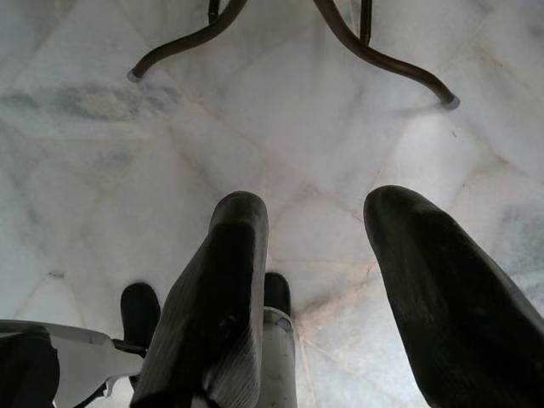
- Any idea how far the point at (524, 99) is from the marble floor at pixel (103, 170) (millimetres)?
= 852
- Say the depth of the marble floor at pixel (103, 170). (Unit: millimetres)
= 690
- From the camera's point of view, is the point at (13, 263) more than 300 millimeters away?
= Yes.
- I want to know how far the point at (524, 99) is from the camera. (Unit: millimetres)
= 658
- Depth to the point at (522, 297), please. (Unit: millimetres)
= 61
